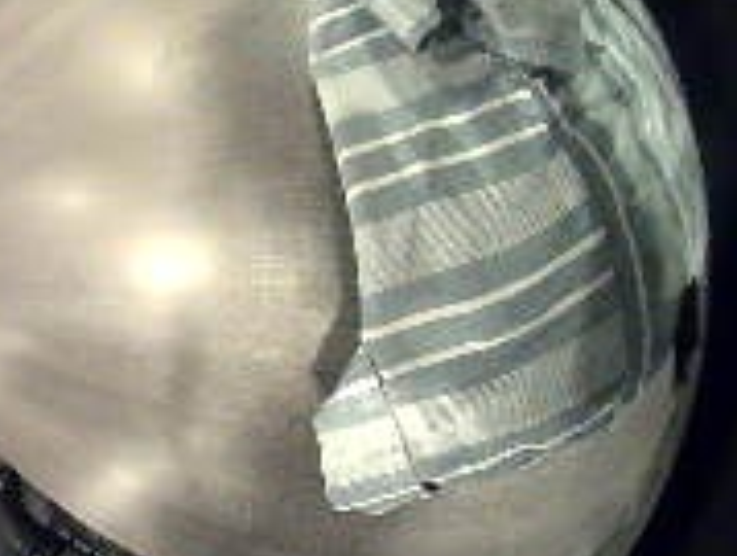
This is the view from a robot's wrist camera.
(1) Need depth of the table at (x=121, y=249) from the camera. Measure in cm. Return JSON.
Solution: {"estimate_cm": 13.9}
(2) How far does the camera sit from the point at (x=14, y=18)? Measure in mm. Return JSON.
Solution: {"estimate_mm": 87}
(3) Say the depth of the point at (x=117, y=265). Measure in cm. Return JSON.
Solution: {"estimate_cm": 14.0}
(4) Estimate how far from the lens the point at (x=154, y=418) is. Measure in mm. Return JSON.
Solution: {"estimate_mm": 162}
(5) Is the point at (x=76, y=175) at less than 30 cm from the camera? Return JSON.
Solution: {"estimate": true}
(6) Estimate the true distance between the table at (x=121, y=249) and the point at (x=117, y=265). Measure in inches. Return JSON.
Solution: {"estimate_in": 0.5}
